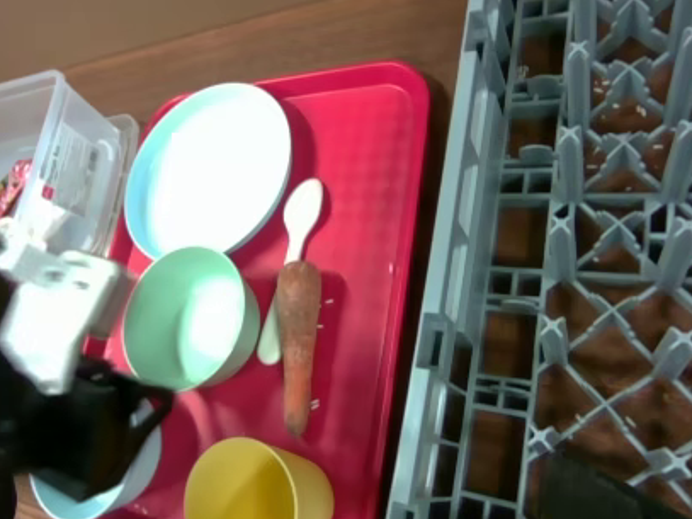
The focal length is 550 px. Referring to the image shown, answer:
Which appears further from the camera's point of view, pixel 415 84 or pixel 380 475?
pixel 415 84

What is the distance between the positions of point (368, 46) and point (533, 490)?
0.375 metres

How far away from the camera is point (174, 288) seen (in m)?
0.458

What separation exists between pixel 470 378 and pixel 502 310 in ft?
0.165

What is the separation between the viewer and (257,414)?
16.42 inches

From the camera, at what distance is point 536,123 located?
405 mm

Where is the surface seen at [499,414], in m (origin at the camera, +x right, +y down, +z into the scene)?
(0.093, 0.096, 0.352)

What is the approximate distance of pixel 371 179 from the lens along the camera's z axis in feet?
1.478

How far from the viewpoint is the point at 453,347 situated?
0.317 meters

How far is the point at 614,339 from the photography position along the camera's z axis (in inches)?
13.51

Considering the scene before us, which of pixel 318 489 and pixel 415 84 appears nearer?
pixel 318 489

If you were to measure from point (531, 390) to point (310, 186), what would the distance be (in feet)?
0.756

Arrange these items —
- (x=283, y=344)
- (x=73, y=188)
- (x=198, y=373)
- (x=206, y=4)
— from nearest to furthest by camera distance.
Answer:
(x=283, y=344) → (x=198, y=373) → (x=73, y=188) → (x=206, y=4)

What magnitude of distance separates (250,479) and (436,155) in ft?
0.892

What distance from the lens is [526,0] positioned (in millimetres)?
434

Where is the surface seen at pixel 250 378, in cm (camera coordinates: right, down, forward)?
(-7.6, 9.5, 43.0)

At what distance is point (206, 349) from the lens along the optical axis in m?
0.452

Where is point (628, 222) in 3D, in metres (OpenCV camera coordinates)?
(0.164, -0.022, 0.347)

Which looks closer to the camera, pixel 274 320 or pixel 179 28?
pixel 274 320

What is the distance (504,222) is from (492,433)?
5.51 inches

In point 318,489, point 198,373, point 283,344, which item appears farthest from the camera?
point 198,373

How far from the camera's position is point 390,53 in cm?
48.8

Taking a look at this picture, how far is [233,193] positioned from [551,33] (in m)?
0.279
